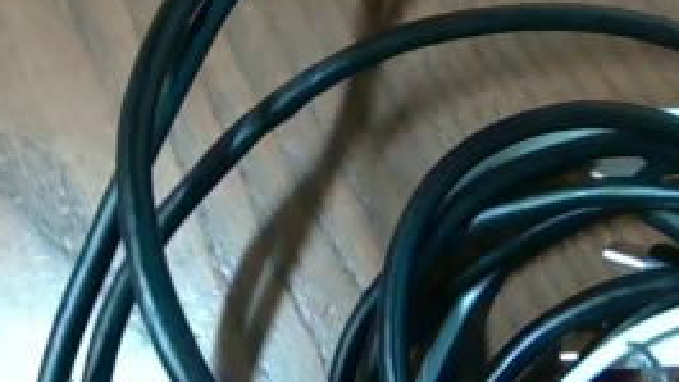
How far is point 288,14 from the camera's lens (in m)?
0.165

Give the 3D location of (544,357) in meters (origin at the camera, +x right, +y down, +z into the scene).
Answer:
(0.032, 0.026, 0.131)

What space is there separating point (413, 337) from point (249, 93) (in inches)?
2.26

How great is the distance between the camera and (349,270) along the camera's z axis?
15.1 cm

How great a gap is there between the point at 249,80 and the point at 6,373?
2.84 inches

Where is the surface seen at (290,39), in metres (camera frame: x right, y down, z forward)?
(-0.009, -0.030, 0.163)

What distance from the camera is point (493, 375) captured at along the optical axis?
0.431ft

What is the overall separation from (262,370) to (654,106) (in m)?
0.085

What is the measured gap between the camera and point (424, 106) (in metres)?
0.156

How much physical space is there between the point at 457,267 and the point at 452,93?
1.33 inches

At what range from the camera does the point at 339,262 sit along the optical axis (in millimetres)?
152

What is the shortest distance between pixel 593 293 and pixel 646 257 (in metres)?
0.022

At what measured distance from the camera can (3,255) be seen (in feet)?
0.535

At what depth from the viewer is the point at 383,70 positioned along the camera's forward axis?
15.9 centimetres

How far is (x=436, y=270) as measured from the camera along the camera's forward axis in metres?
0.141

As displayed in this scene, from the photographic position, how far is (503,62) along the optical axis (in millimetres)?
155

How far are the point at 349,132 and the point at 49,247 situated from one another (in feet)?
0.205

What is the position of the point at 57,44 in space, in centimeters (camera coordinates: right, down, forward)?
(-5.8, -3.0, 17.1)
